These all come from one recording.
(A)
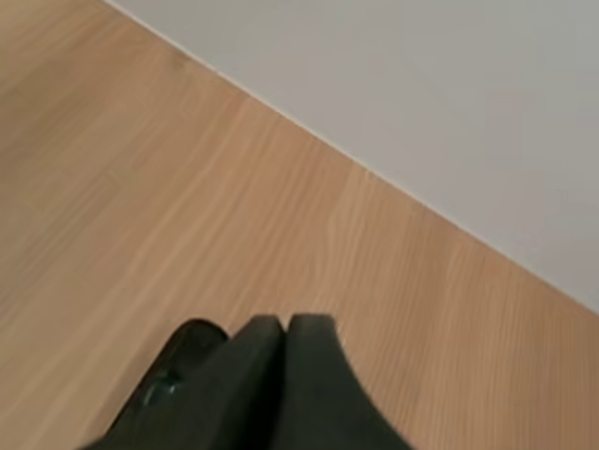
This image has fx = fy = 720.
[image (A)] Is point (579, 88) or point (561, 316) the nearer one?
point (579, 88)
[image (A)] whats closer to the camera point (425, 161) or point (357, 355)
point (357, 355)
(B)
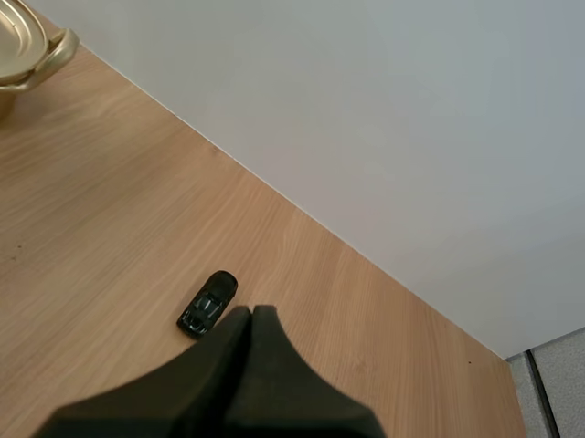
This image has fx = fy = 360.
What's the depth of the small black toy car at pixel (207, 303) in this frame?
297mm
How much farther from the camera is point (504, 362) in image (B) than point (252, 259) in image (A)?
156mm
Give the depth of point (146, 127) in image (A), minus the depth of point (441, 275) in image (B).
-78mm
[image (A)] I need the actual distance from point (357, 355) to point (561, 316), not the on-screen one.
171mm
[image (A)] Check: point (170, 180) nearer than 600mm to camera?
yes
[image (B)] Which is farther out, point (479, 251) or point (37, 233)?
point (479, 251)
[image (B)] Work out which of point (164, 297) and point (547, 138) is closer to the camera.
point (164, 297)
